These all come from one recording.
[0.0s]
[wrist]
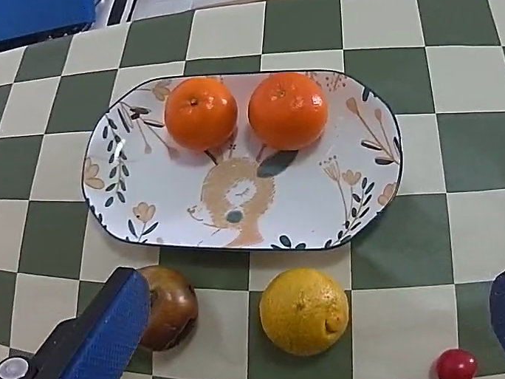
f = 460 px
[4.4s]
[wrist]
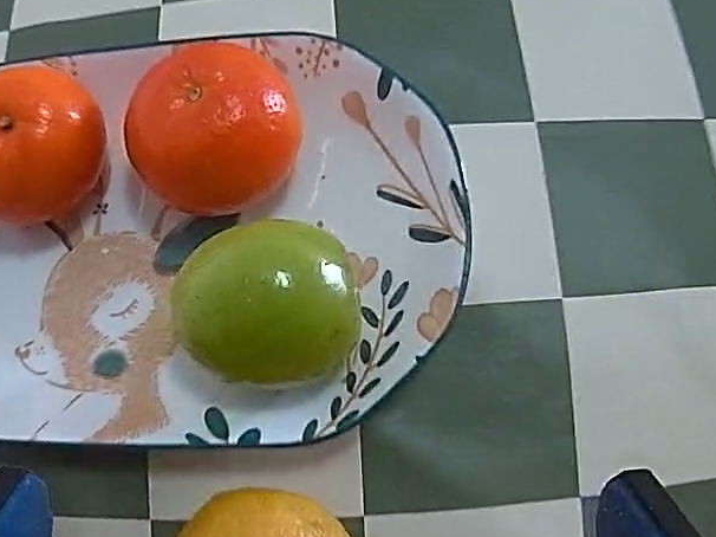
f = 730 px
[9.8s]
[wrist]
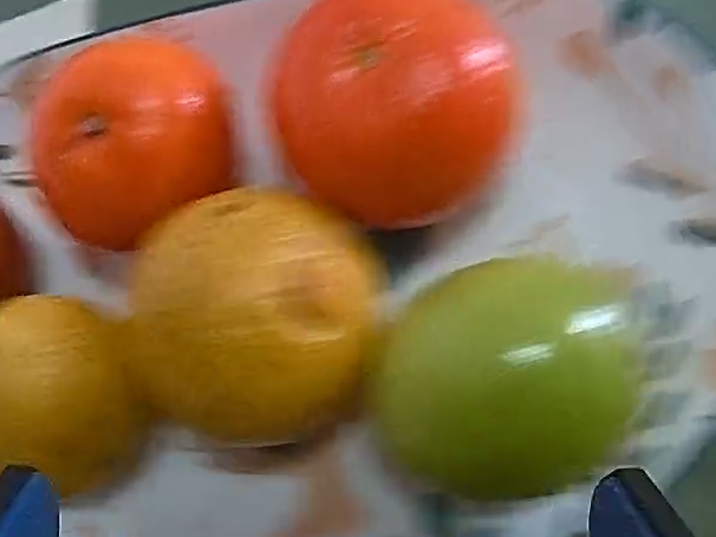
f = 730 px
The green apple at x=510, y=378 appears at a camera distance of 6 inches.
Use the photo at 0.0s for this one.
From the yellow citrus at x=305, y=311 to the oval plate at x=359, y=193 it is 5 inches.
